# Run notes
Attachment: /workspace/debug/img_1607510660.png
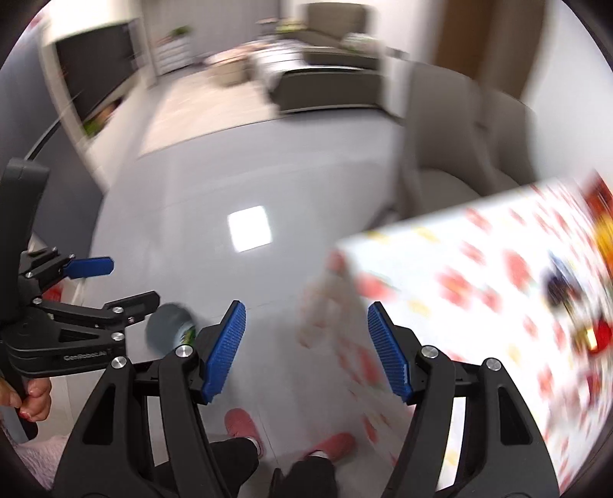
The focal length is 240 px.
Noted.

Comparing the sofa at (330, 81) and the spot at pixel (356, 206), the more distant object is the sofa at (330, 81).
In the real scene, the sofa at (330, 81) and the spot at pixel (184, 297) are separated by one hundred ninety-four centimetres, point to point.
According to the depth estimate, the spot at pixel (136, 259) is one hundred six centimetres from the camera.
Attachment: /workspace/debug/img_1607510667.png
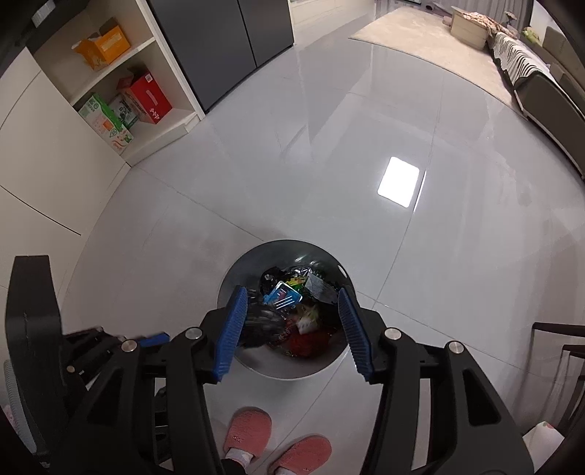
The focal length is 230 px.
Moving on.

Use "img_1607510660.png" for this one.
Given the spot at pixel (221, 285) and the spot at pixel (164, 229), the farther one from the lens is the spot at pixel (164, 229).
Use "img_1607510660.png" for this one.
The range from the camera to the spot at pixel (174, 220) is one hundred twenty-one centimetres.
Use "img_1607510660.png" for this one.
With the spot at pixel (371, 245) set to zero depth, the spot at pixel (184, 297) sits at sixty-eight centimetres.
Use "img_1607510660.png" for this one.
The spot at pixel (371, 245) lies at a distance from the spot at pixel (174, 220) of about one hundred twenty-six centimetres.
